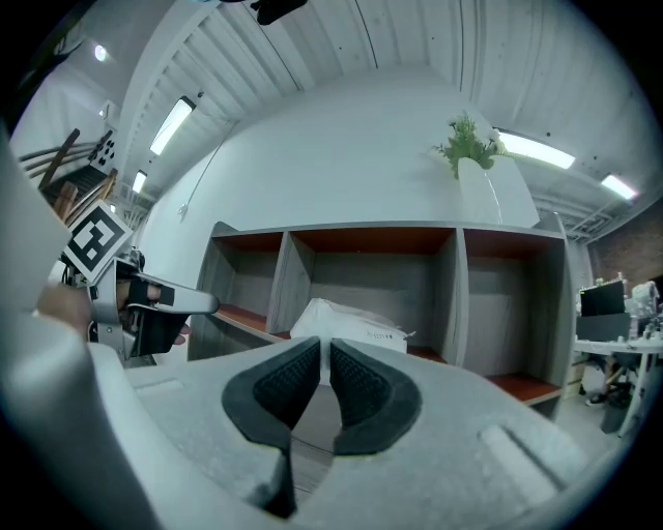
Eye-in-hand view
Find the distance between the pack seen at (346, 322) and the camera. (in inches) 4.4
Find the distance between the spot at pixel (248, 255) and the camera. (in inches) 20.1
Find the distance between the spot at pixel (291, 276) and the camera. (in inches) 12.7
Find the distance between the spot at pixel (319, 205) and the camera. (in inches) 18.2
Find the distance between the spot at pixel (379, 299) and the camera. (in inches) 13.2
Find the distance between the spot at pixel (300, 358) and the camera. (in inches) 3.3
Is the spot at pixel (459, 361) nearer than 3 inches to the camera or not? No.
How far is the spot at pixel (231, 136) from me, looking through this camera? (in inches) 43.9
